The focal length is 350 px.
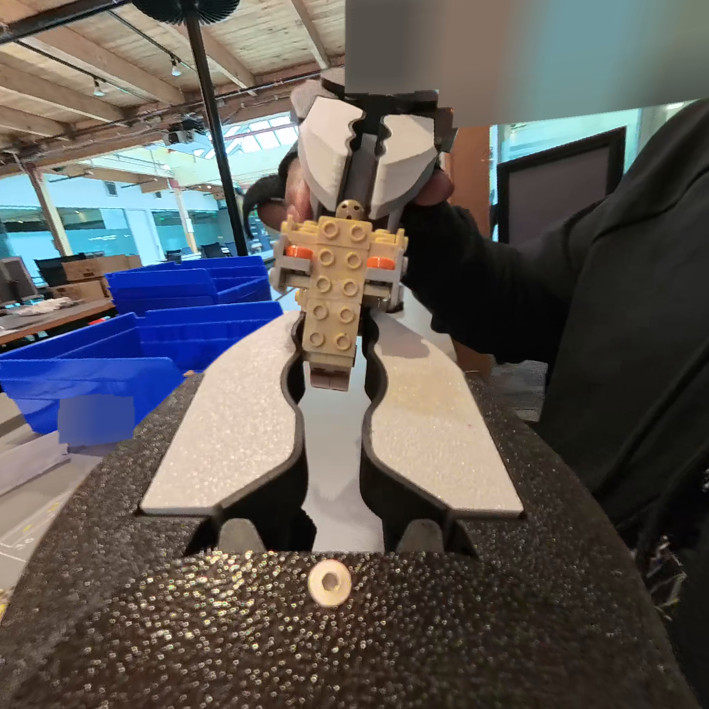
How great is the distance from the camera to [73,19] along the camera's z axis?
2863mm

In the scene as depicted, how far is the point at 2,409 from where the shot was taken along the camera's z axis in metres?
0.507

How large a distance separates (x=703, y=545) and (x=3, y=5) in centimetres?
542.9

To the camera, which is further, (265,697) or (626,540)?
(626,540)

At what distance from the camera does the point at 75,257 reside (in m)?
2.683

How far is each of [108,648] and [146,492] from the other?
0.025 m

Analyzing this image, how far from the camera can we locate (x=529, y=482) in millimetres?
70

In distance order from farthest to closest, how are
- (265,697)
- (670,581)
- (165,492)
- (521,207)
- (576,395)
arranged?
(521,207), (576,395), (670,581), (165,492), (265,697)

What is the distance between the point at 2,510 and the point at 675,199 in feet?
1.898

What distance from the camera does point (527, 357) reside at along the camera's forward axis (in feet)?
1.349

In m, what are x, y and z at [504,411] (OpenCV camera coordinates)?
(0.035, 0.013, 0.085)

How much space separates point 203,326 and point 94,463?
240 mm

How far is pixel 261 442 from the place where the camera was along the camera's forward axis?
2.91 inches

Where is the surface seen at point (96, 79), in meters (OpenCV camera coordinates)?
(-3.549, -3.774, 4.518)

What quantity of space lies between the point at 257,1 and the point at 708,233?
520.4cm

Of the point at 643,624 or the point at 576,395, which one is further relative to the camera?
the point at 576,395

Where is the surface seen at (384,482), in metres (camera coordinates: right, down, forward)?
(0.006, 0.025, 0.070)

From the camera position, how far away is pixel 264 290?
83.8 cm

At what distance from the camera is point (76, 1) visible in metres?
2.848

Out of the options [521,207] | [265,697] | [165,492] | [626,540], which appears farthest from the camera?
[521,207]

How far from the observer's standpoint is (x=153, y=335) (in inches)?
21.98

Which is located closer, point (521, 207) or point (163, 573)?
point (163, 573)

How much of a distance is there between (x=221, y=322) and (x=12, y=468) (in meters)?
0.279
